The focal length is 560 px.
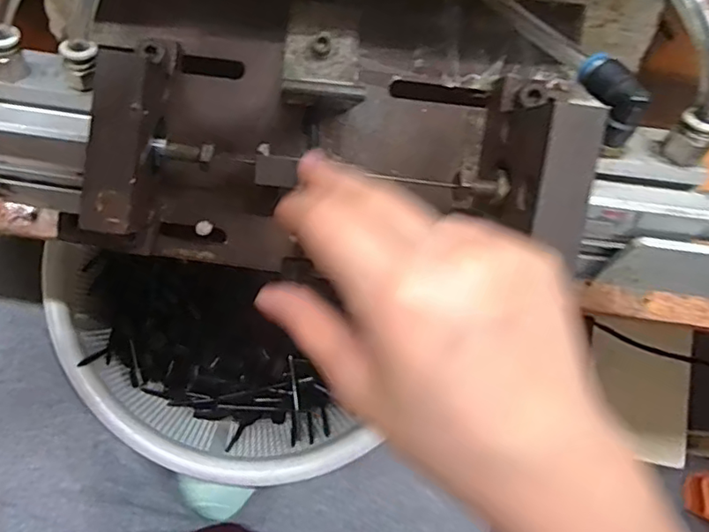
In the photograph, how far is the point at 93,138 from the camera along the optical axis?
0.200m

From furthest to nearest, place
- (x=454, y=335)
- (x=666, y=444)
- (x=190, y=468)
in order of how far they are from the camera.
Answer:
1. (x=666, y=444)
2. (x=190, y=468)
3. (x=454, y=335)

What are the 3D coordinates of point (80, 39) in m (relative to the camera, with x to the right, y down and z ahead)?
(-0.108, -0.089, 0.199)

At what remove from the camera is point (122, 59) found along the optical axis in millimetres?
196

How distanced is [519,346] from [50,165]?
19.7cm

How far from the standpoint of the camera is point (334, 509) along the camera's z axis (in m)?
0.444

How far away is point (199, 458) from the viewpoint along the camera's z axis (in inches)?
18.07

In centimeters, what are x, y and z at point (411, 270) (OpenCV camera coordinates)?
(1.5, 0.1, 16.8)

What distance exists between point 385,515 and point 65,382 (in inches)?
10.64

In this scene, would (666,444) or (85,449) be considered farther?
(666,444)

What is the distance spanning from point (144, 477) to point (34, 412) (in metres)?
0.102

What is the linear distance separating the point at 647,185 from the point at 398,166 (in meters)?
0.104

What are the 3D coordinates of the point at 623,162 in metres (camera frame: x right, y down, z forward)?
(0.103, -0.042, 0.243)

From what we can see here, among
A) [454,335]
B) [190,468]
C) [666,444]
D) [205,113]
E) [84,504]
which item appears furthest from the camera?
[666,444]

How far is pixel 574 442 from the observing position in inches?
7.12

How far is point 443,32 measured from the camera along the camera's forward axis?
0.916ft

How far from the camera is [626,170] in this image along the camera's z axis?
0.243m

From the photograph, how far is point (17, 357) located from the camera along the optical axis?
1.423 feet

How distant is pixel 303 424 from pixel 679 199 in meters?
0.351

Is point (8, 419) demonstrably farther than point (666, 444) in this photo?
No

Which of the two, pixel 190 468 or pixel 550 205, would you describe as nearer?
pixel 550 205

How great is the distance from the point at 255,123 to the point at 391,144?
69mm

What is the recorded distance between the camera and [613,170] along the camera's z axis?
24.2 cm
